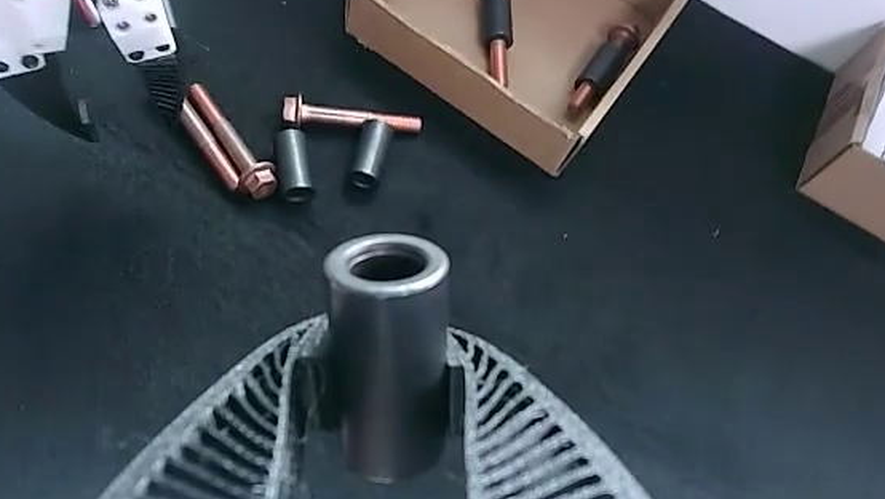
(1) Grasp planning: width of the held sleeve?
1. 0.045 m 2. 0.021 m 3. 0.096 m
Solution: 2
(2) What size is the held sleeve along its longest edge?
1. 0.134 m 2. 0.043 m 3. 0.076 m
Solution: 2
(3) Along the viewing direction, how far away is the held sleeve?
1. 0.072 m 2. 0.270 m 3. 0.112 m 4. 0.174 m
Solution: 3
